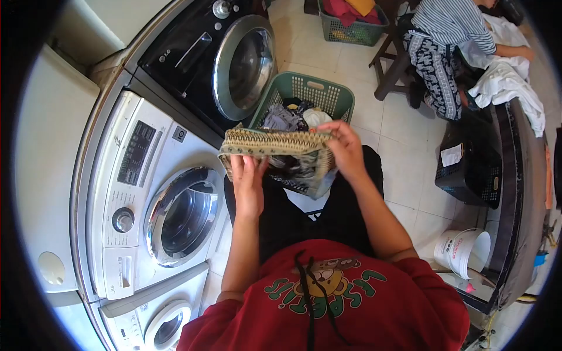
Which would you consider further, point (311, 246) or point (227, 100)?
point (227, 100)

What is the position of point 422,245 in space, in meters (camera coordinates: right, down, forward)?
(0.900, 0.535, 0.920)

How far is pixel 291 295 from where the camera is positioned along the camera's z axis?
0.194 metres

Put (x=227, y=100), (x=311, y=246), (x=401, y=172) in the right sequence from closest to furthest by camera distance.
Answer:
(x=311, y=246)
(x=227, y=100)
(x=401, y=172)

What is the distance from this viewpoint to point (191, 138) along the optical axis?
507 millimetres

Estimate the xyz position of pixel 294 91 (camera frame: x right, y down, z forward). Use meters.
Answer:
(0.012, -0.432, 0.965)

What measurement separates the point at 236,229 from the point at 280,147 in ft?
0.531

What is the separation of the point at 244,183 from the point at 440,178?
4.137 feet

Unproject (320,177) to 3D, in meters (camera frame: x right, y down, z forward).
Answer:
(0.057, 0.019, 0.365)

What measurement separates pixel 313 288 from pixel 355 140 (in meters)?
0.250

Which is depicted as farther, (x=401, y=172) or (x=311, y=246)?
(x=401, y=172)

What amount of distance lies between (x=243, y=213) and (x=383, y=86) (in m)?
1.159

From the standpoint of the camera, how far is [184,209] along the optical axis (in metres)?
0.648

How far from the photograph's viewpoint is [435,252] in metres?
0.833

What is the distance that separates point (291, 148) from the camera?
28.9cm

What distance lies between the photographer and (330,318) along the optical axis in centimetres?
15.4

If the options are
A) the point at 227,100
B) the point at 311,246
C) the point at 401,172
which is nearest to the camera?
the point at 311,246

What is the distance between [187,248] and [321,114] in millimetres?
918

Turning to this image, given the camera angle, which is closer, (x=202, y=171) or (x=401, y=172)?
(x=202, y=171)

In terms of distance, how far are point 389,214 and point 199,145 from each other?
59.8 centimetres

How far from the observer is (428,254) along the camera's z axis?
0.891 m

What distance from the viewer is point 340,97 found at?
86.4 centimetres

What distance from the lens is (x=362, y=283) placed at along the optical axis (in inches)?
7.61
